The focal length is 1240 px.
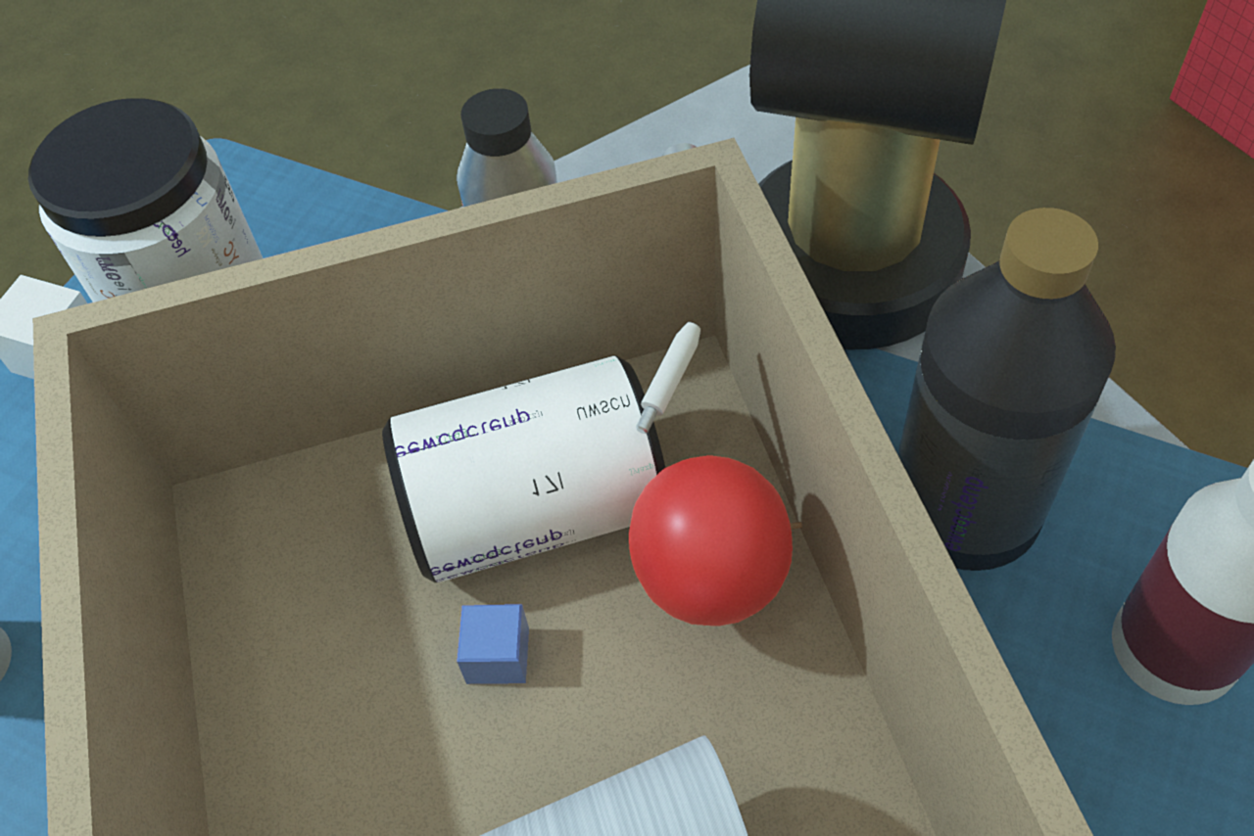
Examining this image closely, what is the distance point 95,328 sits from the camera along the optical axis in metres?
0.497

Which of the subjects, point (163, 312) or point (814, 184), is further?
point (814, 184)

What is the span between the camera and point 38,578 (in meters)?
0.571

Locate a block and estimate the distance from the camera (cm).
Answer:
(493, 644), 50.8 cm

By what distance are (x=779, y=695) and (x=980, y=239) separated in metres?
1.334

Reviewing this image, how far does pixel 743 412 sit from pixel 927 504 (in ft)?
0.362

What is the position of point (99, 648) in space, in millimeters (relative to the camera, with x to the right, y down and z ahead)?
(-184, 80, 432)

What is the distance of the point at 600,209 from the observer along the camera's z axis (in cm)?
52.8

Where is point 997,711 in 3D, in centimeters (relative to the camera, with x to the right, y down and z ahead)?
(11.5, 9.1, 38.6)

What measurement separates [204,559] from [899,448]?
0.317 m

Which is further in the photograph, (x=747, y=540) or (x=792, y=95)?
(x=792, y=95)

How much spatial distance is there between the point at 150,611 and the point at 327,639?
0.249ft

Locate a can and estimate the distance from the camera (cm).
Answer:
(521, 467), 50.4 cm

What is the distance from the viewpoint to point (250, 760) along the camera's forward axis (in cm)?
51.3

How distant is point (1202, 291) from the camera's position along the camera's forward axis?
1651mm

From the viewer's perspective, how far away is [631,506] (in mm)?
521

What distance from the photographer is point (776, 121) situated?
713mm

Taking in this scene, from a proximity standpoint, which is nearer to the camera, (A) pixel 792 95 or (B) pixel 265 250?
(A) pixel 792 95

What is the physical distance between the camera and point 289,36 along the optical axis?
2.063m
